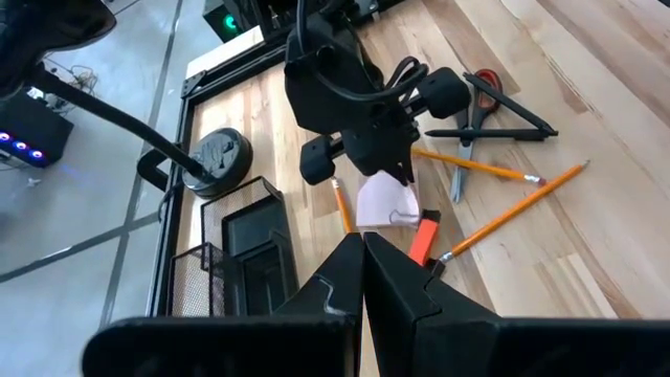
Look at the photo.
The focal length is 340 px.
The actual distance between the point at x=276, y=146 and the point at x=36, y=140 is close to 333.9 cm.
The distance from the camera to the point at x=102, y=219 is 224.5 cm.
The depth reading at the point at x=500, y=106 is 42.6 cm.
